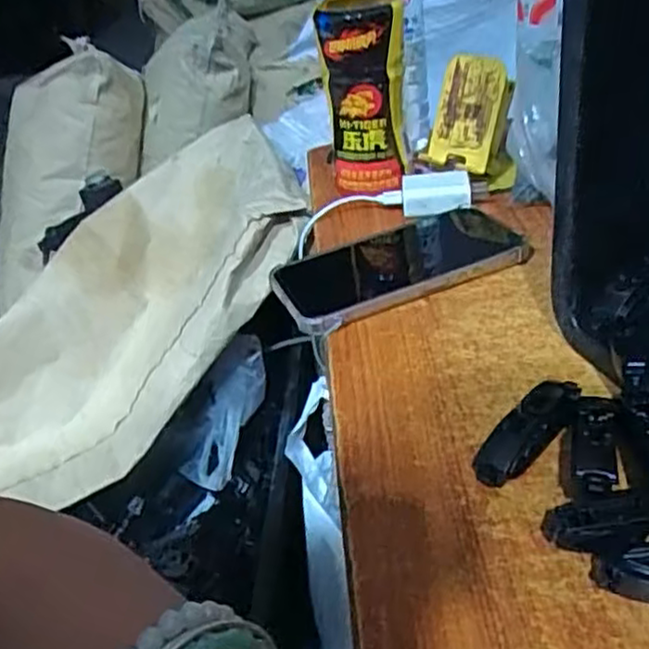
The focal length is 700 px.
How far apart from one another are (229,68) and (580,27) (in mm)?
1144

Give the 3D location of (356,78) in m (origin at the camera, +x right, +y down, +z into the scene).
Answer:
(0.025, -0.191, 0.541)

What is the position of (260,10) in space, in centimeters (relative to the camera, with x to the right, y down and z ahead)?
(-16.4, -80.0, 178.6)

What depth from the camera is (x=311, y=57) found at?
1.323 meters

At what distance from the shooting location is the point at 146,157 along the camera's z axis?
5.017 ft

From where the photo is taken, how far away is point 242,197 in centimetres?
78.0

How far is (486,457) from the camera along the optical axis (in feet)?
1.063

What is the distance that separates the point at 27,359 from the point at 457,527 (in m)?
0.621

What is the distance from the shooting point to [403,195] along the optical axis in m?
0.554

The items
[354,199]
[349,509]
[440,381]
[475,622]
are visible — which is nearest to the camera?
[475,622]

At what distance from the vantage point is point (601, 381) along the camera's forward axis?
371mm

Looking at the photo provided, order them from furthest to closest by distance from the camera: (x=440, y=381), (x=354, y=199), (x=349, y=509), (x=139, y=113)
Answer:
(x=139, y=113) > (x=354, y=199) > (x=440, y=381) > (x=349, y=509)

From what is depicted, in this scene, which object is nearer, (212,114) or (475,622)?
(475,622)

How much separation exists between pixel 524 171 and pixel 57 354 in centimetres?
54.7

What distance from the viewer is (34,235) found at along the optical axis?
1.387 m

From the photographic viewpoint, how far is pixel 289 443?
727 millimetres

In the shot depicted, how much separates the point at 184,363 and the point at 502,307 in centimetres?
40.3

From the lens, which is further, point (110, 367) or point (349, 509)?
point (110, 367)

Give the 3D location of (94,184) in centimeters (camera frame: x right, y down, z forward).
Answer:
(-46.1, -28.0, 142.5)

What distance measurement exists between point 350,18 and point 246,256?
293mm

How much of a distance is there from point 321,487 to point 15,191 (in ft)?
3.244

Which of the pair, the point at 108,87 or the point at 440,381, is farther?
the point at 108,87

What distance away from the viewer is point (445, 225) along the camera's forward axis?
678 mm
